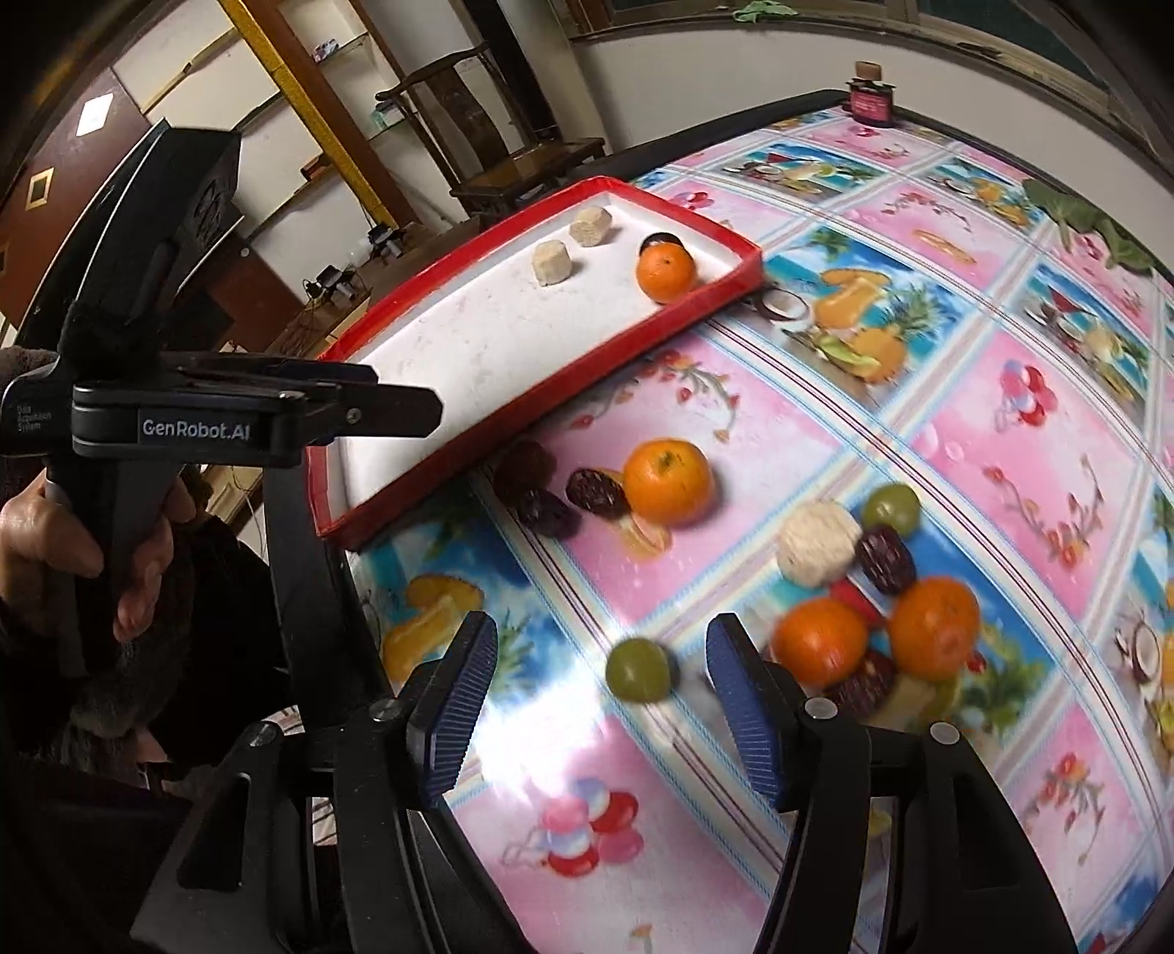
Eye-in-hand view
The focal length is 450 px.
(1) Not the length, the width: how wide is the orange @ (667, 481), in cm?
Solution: Probably around 3.7 centimeters.
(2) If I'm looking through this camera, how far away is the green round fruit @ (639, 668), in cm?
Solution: The camera is 15.1 centimeters from the green round fruit @ (639, 668).
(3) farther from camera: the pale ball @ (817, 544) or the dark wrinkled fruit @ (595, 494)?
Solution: The dark wrinkled fruit is deeper.
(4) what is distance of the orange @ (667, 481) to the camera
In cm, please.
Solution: 17.0 centimeters.
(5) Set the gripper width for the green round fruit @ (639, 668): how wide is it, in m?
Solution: 0.024 meters
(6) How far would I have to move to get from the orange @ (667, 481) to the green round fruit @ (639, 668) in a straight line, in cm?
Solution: It's about 7.0 centimeters.
